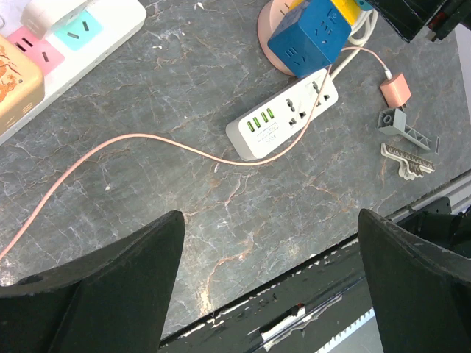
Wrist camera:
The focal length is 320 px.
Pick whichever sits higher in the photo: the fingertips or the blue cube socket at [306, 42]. the blue cube socket at [306, 42]
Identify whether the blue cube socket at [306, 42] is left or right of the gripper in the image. right
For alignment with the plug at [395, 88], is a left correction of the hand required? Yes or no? no
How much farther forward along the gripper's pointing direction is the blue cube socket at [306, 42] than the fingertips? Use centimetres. 23.8 cm
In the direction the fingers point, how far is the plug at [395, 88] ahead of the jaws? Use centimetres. 34.9 cm
